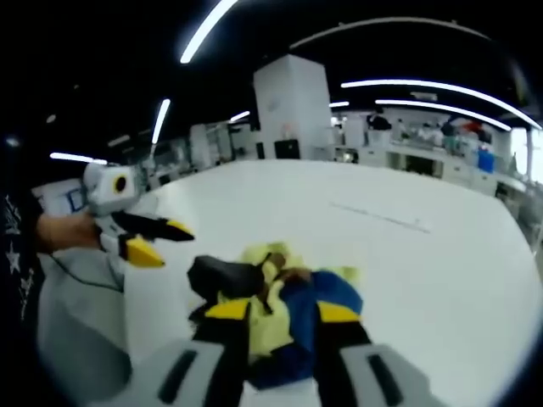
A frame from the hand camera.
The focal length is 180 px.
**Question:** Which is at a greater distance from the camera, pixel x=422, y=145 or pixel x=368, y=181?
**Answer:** pixel x=422, y=145

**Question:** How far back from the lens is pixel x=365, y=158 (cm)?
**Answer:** 204.5

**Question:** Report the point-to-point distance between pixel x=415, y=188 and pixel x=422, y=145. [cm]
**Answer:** 320.2

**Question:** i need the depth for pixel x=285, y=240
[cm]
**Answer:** 36.7

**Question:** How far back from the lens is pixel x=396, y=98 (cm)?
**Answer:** 380.3

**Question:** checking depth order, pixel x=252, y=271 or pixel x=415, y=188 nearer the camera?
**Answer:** pixel x=252, y=271

